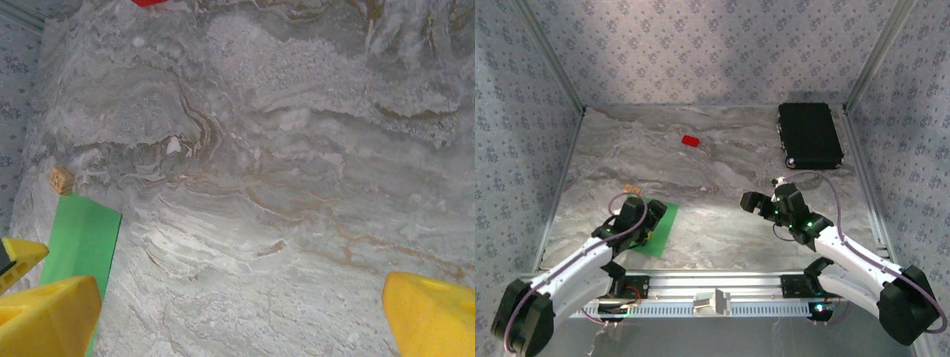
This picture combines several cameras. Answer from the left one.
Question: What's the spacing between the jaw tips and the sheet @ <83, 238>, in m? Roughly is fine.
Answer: 0.36 m.

